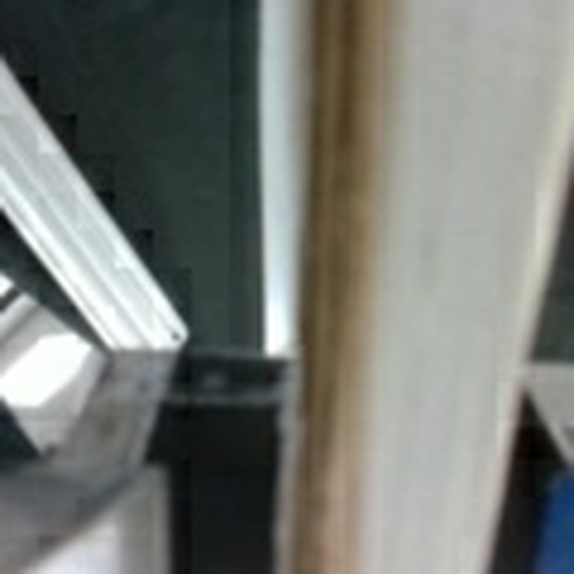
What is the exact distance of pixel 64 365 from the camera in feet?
11.306

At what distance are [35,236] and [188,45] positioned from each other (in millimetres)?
218

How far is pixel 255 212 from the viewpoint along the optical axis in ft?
2.281

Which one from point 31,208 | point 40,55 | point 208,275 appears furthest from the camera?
point 208,275

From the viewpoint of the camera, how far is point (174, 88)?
2.069ft

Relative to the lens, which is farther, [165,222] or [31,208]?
[165,222]

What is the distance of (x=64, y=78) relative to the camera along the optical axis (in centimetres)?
67.4

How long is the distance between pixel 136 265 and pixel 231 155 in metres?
0.177

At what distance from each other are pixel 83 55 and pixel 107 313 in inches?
10.50

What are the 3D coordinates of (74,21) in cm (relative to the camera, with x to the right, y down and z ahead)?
(-20.1, -24.5, 62.7)

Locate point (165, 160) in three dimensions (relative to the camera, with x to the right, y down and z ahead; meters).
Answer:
(-0.139, -0.143, 0.693)

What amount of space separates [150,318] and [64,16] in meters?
0.285

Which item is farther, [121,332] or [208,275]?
[208,275]

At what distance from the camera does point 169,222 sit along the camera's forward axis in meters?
0.751

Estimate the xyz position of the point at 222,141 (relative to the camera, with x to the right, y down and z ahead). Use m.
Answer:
(-0.079, -0.151, 0.650)

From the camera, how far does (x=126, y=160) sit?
71.3 cm

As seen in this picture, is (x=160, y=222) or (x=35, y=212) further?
(x=160, y=222)

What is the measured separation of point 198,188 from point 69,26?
0.573ft

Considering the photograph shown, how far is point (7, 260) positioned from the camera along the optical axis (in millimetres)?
857

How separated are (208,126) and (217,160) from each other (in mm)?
34

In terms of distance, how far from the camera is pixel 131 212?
0.763m

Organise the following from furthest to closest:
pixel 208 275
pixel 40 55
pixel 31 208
pixel 208 275 → pixel 40 55 → pixel 31 208

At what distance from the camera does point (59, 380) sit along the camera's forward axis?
3529 millimetres
